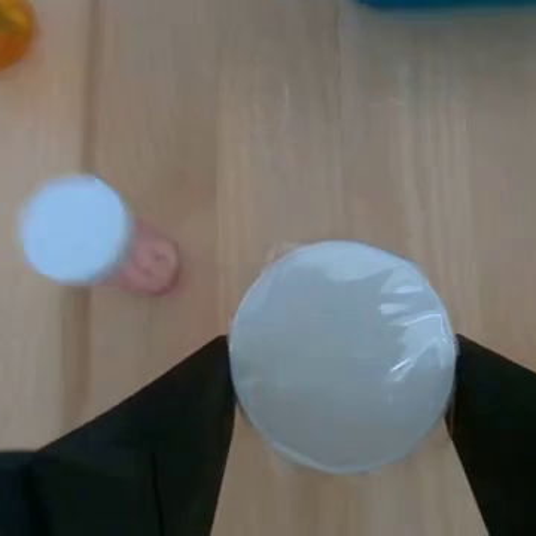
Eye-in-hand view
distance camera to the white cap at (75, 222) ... 11.4cm
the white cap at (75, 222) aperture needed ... 2.6cm
